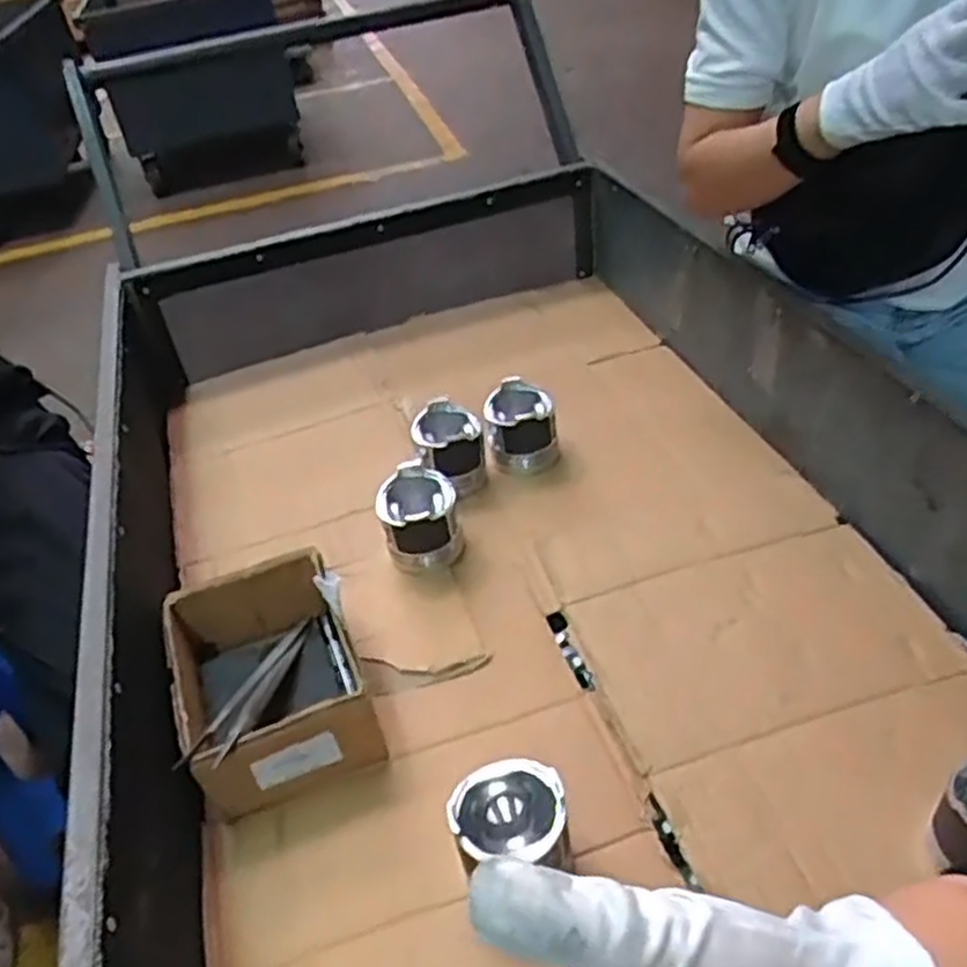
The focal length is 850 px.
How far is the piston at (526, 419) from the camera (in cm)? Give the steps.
Endpoints: (519, 376), (519, 474)
Physical size ≈ 12.0 cm
Size in the image = 474 - 376 = 98 px
Distance = focal length · physical size / size in the image = 850 · 12.0 / 98 = 104.1 cm
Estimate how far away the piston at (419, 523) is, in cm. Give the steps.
Endpoints: (417, 461), (417, 572)
Physical size ≈ 12.1 cm
Size in the image = 572 - 461 = 111 px
Distance = focal length · physical size / size in the image = 850 · 12.1 / 111 = 92.7 cm
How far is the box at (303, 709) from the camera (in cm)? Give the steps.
Endpoints: (220, 577), (297, 796)
Physical size ≈ 20.9 cm
Size in the image = √((297 - 220)² + (796 - 577)²) = 232 px
Distance = focal length · physical size / size in the image = 850 · 20.9 / 232 = 76.6 cm
